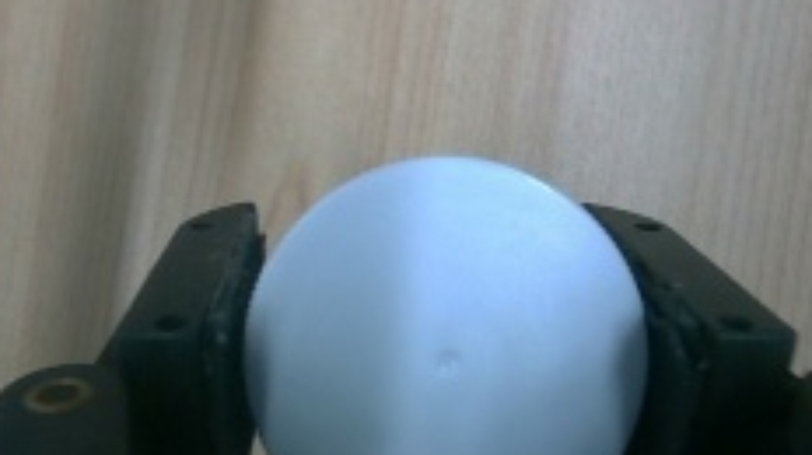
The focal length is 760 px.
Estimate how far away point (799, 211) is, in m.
0.128
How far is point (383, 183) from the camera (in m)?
0.088
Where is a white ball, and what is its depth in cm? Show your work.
Position in the image: (446, 358)
Opposite edges: (246, 357), (645, 357)
Span in the image = 645 − 246 = 399 px
True span ≈ 4.5 cm
Depth = focal length × true span ÷ span in the image = 760 × 4.5 ÷ 399 = 8.6 cm
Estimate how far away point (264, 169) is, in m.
0.127
